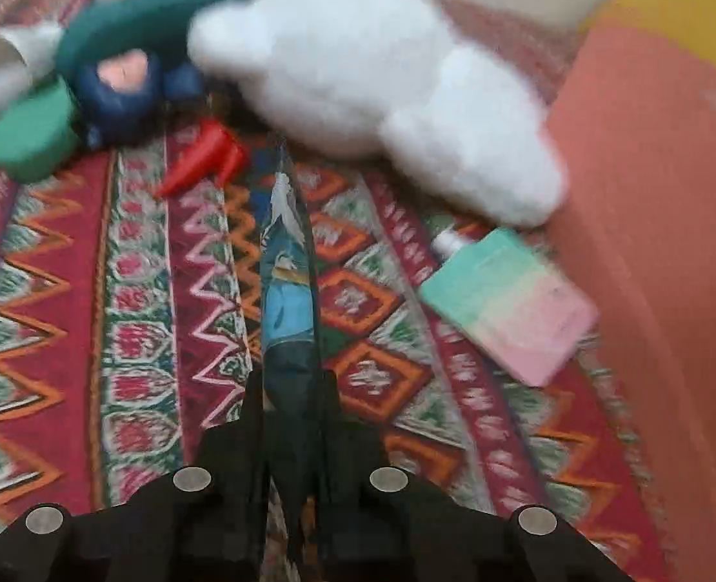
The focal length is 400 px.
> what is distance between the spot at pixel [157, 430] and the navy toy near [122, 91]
0.156 m
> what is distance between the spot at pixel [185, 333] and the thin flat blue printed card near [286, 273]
0.056 m
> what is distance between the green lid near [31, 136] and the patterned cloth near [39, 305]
0.088 m
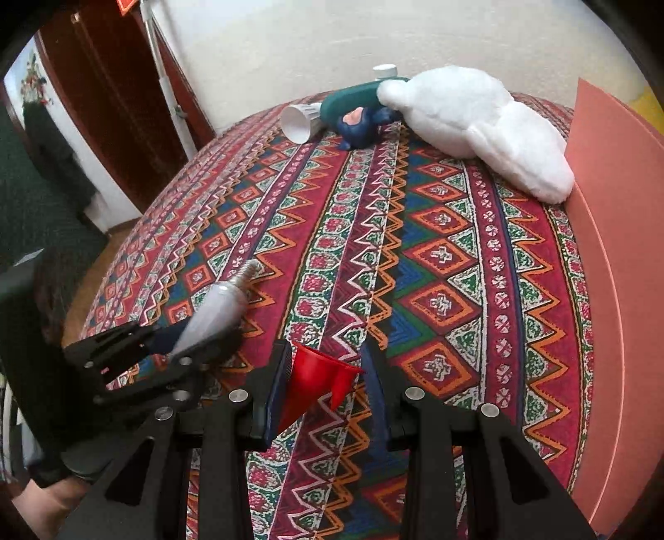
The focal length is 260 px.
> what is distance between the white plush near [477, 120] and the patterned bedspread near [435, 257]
0.146 m
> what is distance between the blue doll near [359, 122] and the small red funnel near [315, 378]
0.298 m
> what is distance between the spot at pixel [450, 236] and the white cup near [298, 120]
0.285 m
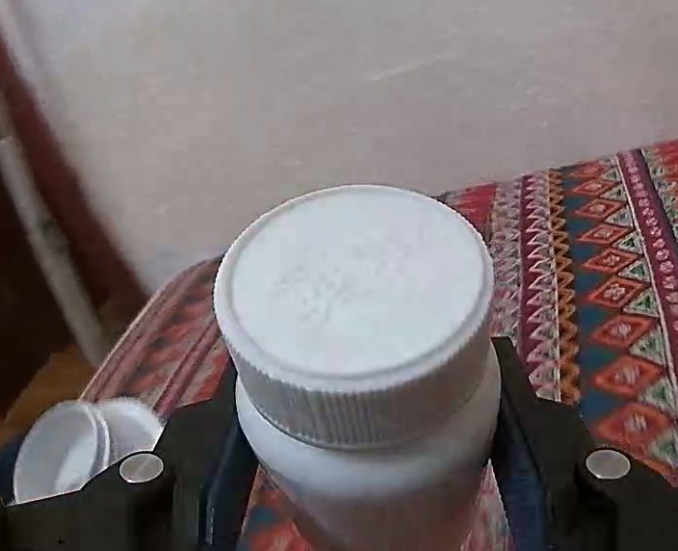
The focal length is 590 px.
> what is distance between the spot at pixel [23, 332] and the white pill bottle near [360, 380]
1.692 m
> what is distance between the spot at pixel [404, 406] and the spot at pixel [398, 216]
0.031 m
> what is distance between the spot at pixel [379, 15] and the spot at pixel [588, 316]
0.397 m
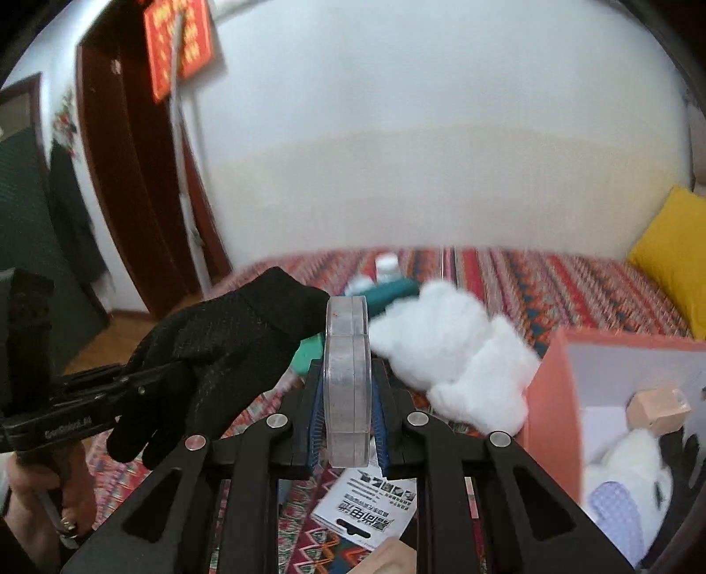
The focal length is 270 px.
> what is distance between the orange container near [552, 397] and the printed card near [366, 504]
0.184 m
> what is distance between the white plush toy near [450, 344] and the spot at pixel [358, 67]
0.640 m
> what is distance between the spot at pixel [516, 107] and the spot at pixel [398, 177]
0.360 m
